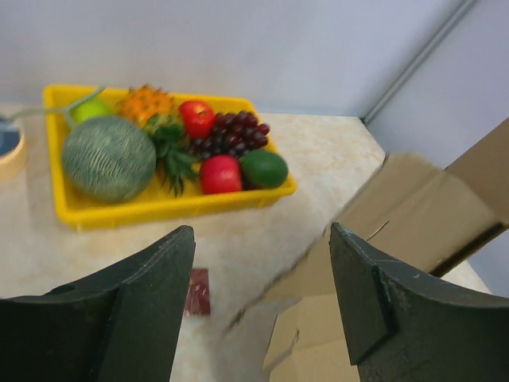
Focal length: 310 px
[request] How far and in which direction is the small red packet from the gripper's fingertips? Give it as x, y, z in centimetres using camera axes x right, y down, z forward.
[reply] (-8.6, 13.8, 27.6)
